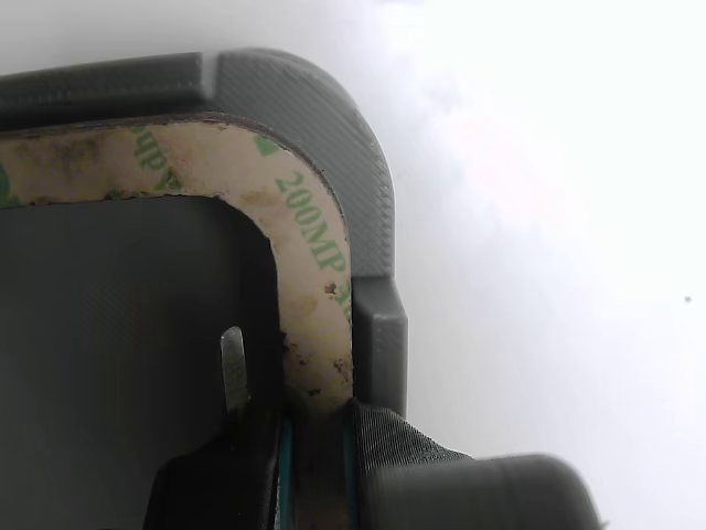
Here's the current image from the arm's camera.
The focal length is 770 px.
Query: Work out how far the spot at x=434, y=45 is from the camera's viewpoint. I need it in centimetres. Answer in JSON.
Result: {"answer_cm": 18.2}
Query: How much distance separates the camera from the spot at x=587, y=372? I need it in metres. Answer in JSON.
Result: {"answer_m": 0.214}
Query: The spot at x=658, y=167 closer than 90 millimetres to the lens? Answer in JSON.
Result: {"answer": false}
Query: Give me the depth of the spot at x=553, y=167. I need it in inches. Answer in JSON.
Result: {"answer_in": 7.6}
